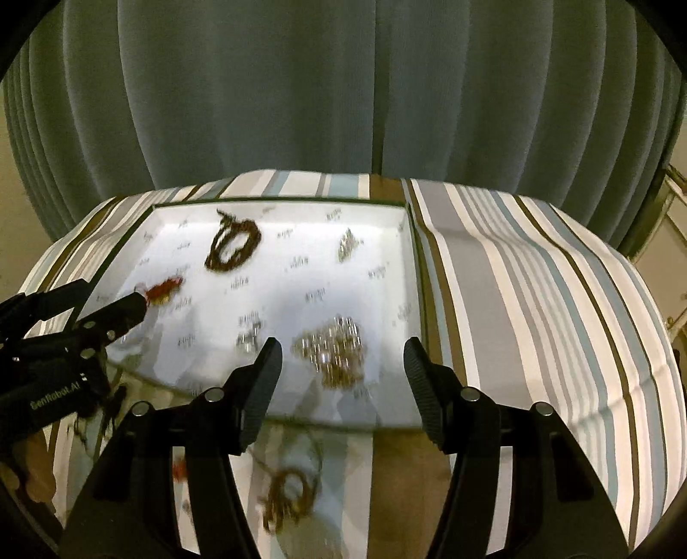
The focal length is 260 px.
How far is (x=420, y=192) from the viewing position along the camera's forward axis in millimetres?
364

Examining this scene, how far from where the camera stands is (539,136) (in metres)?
0.499

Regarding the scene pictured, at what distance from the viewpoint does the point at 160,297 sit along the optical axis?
207 mm

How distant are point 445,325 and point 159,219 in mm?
367

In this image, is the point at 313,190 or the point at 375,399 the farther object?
the point at 313,190

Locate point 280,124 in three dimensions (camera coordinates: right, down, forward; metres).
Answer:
(-0.146, -0.353, 0.519)

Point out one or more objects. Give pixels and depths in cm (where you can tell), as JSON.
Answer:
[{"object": "tassel", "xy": [165, 289], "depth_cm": 21.2}, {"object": "bracelet", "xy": [234, 250]}]

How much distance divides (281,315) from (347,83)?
49.9 cm

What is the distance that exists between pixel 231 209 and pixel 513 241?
0.346m

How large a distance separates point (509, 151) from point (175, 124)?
0.882 meters

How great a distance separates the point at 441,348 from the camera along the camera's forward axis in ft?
0.611

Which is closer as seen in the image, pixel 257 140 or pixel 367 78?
pixel 367 78

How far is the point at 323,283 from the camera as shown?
0.751 feet

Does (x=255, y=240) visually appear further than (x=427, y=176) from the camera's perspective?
No

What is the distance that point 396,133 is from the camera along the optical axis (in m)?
0.528

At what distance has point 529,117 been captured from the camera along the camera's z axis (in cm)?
44.9

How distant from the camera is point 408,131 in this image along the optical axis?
20.61 inches

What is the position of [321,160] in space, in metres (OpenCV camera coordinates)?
(-0.054, -0.285, 0.590)
